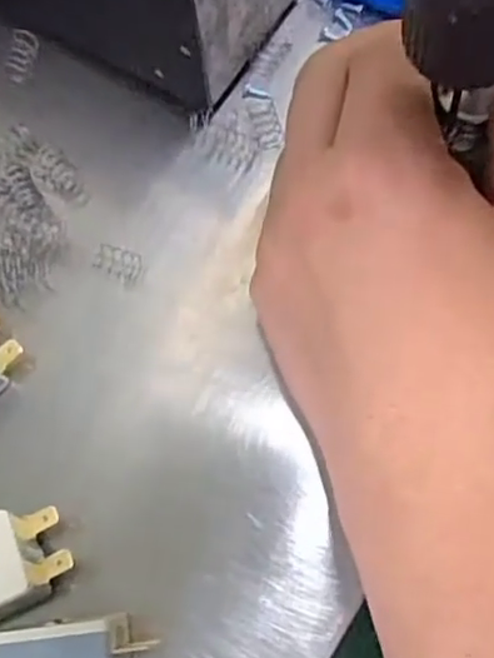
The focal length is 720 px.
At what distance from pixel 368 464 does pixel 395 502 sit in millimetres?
12

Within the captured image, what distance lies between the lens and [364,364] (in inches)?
7.28

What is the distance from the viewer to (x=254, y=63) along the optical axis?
11.03 inches

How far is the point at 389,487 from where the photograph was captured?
0.181m

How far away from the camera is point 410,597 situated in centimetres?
17.7

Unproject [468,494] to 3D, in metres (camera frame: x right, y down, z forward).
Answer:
(0.054, 0.041, 0.174)

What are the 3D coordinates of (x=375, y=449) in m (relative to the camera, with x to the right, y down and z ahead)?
(0.033, 0.032, 0.184)

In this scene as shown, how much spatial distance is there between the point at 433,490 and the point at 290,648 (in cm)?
7.5

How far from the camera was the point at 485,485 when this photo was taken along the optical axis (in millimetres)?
174

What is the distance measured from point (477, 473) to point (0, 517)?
0.451ft

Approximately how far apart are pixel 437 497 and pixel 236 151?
0.500ft

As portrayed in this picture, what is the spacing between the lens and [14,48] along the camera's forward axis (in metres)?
0.295

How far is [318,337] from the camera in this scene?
0.647 ft

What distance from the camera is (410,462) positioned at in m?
0.178

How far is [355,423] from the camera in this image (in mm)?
190

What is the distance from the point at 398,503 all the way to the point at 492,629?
1.41 inches

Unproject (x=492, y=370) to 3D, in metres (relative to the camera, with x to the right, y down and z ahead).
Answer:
(0.059, 0.011, 0.175)
